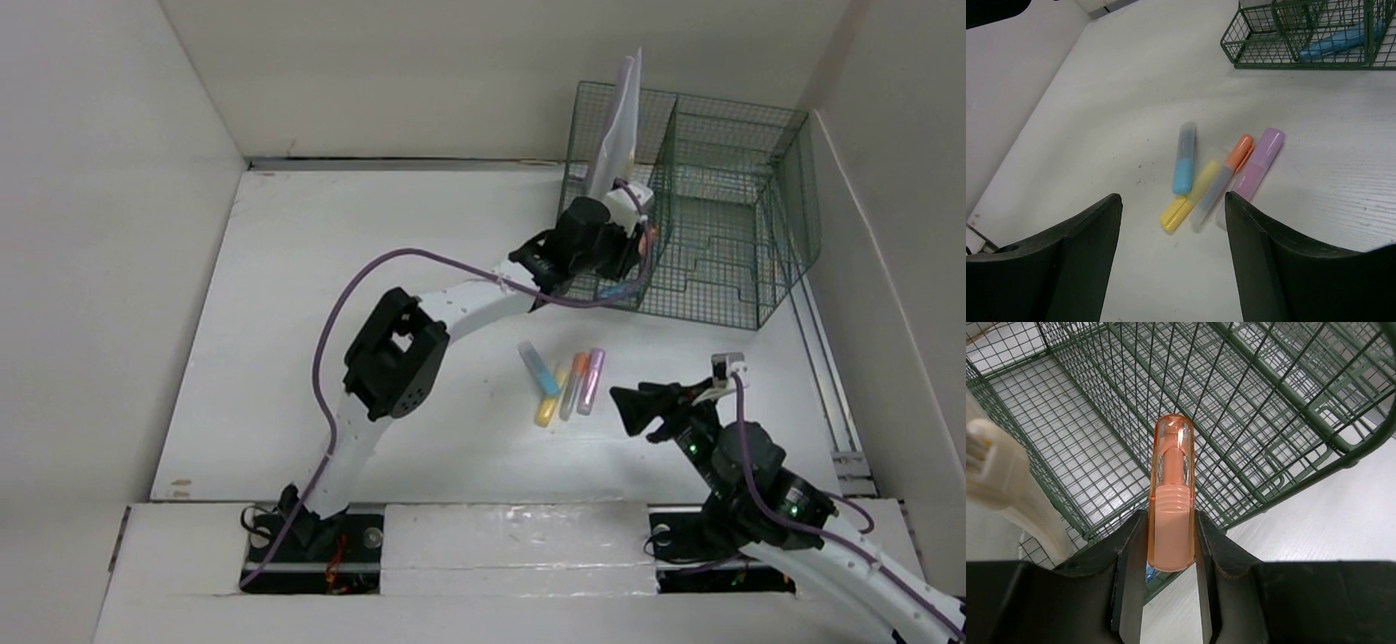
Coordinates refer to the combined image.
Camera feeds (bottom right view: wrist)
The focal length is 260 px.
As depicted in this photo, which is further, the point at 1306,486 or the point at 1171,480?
the point at 1171,480

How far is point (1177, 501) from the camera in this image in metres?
0.133

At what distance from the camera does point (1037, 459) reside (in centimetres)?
27.2

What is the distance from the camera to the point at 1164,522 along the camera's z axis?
0.431 ft

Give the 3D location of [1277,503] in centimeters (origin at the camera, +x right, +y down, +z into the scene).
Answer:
(4.5, 0.8, 12.4)

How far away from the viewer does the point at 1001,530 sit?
211 mm

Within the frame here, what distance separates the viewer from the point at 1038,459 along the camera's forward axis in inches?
10.72

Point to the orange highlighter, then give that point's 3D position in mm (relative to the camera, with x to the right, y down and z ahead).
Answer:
(1171, 476), at (-6, -5, 134)

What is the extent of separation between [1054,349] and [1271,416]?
0.928 ft

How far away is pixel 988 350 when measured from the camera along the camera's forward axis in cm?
30.8

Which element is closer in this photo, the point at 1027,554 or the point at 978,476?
the point at 978,476

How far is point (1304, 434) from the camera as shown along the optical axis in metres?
0.335

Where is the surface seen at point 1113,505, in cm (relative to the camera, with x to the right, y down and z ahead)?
(-7.1, 1.9, 27.4)

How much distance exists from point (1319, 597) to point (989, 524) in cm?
22.9

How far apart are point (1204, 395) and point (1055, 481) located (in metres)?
0.202

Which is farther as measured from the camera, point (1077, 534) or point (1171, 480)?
point (1077, 534)

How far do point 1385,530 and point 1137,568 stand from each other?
0.335 meters

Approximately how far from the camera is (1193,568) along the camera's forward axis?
0.265 m
